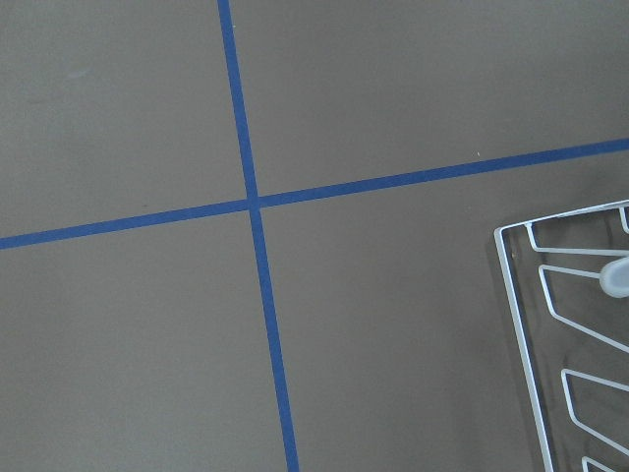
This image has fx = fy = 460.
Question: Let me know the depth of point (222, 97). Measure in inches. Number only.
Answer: 16.2

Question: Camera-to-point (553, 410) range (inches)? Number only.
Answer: 15.2

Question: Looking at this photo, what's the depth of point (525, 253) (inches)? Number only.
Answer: 15.4

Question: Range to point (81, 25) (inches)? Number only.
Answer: 16.6

